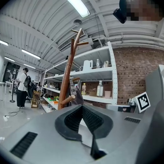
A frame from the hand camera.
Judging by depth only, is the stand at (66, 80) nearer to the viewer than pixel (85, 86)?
Yes
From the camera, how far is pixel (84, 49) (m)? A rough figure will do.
Its depth is about 1.53m.
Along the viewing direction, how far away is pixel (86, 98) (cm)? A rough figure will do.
67cm or so.
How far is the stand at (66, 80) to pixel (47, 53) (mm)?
My estimate is 3204mm.
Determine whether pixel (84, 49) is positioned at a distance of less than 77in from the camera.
Yes
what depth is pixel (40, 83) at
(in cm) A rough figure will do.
Its depth is about 424cm.
